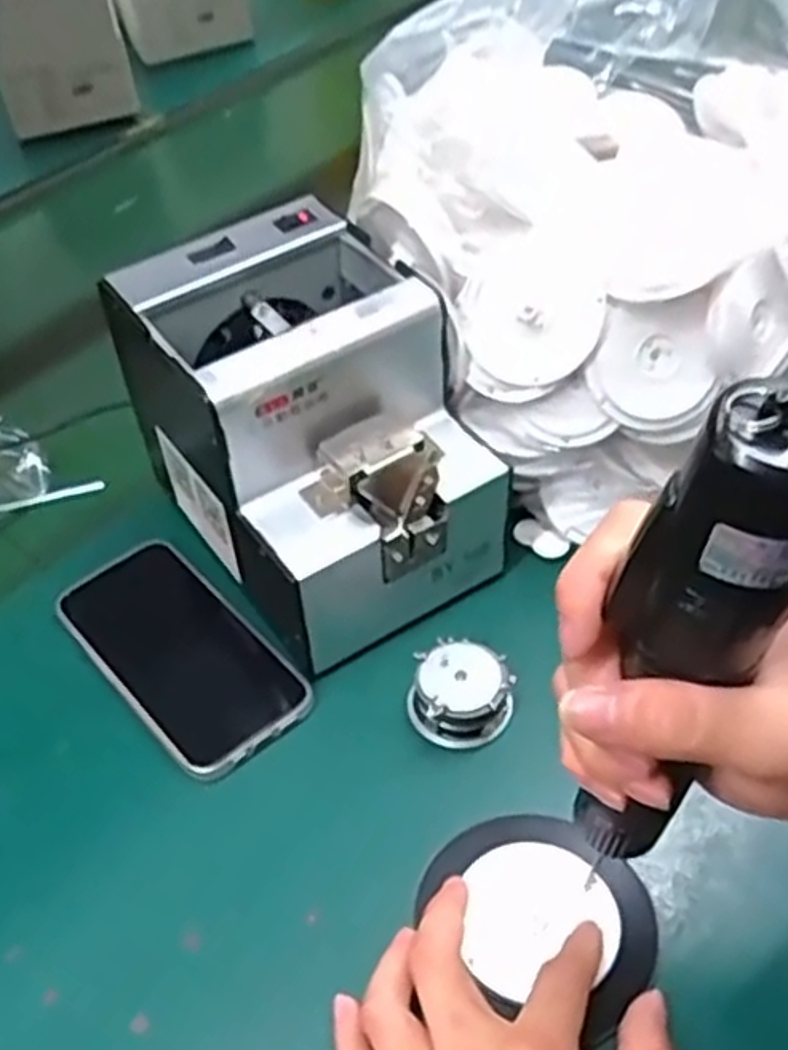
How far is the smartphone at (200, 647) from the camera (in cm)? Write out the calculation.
Edges: (110, 561), (265, 746)
Physical size across the view ≈ 12.5 cm
Size in the image = √((265 − 110)² + (746 − 561)²) = 241 px
Focal length ≈ 1000 px
Distance from the camera = focal length × physical size / size in the image = 1000 × 12.5 / 241 = 51.9 cm
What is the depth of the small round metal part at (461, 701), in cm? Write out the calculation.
Edges: (462, 639), (462, 750)
Physical size across the view ≈ 5.4 cm
Size in the image = 750 − 639 = 111 px
Distance from the camera = focal length × physical size / size in the image = 1000 × 5.4 / 111 = 48.6 cm
